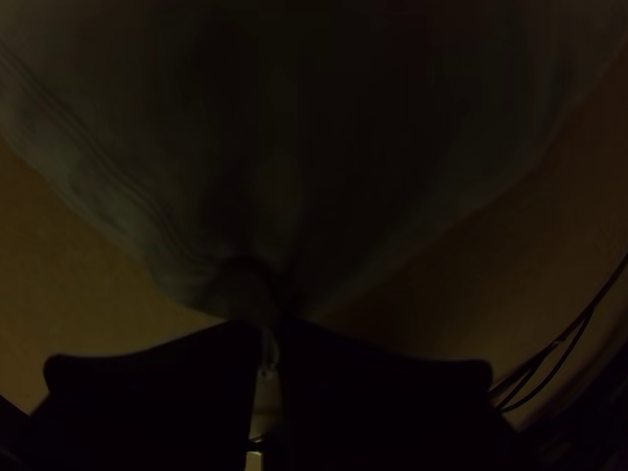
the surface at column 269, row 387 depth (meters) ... 0.137
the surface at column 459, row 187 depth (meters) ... 0.097
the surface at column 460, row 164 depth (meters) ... 0.094
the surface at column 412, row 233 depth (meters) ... 0.096
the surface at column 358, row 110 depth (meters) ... 0.074
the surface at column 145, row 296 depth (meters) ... 0.102
